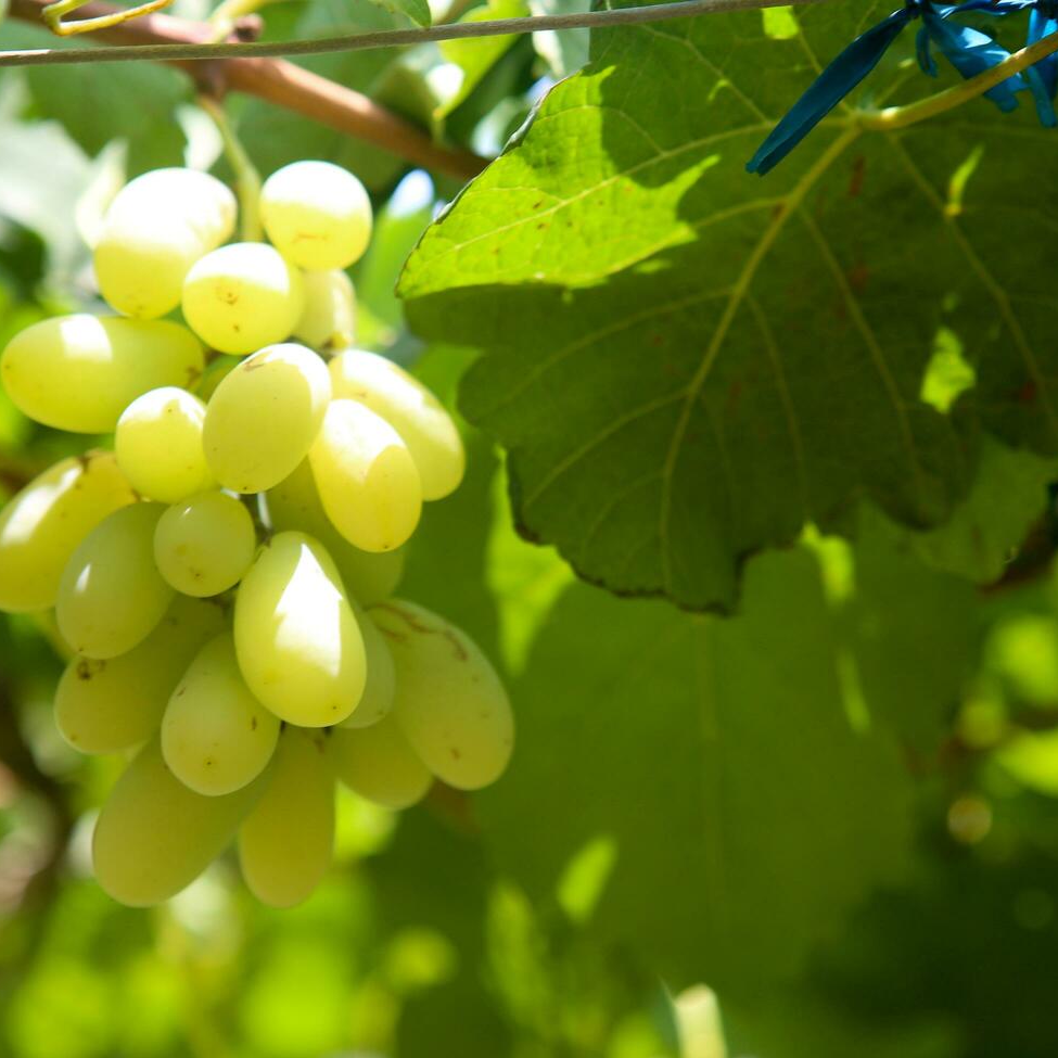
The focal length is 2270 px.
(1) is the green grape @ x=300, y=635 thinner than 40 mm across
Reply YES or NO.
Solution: YES
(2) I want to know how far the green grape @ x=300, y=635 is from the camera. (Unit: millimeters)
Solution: 300 mm
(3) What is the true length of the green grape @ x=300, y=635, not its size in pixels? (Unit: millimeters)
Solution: 26 mm
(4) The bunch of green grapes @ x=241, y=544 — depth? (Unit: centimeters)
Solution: 32 cm
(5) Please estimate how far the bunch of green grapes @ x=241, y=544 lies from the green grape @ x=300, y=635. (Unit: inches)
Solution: 1 in
